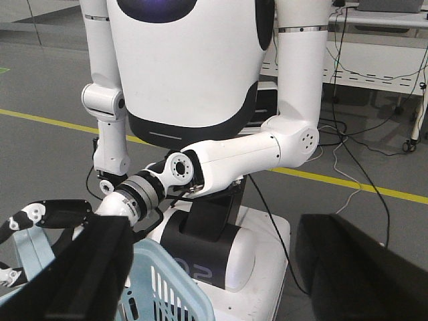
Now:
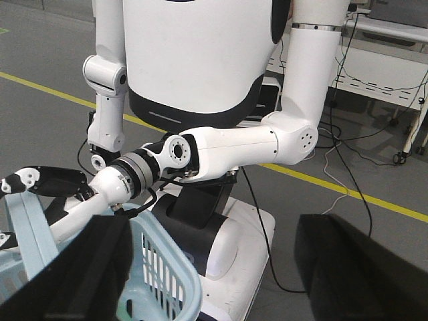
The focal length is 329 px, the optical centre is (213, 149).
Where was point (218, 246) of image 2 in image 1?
[234, 257]
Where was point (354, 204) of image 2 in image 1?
[368, 198]
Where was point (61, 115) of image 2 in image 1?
[68, 144]
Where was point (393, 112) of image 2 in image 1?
[397, 101]
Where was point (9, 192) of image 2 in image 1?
[18, 229]
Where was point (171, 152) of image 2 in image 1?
[173, 170]
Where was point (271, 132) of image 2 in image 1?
[272, 137]
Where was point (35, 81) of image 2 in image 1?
[39, 115]
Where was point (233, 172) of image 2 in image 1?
[238, 182]
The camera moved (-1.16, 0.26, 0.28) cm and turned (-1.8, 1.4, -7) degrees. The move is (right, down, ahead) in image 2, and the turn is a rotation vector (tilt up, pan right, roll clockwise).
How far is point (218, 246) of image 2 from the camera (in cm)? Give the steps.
In image 1: (234, 257)
Lens distortion: small
With the camera's turn undone = (234, 257) rotated by (1.8, -1.4, 7) degrees = (213, 247)
Parallax in x = 213 - 218 = -5 px, too small to triangulate
Depth: about 90.9 cm
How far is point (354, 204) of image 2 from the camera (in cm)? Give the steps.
In image 1: (368, 198)
Lens distortion: small
With the camera's turn undone = (368, 198) rotated by (1.8, -1.4, 7) degrees = (351, 205)
Parallax in x = 351 - 354 = -3 px, too small to triangulate
Depth: about 175.7 cm
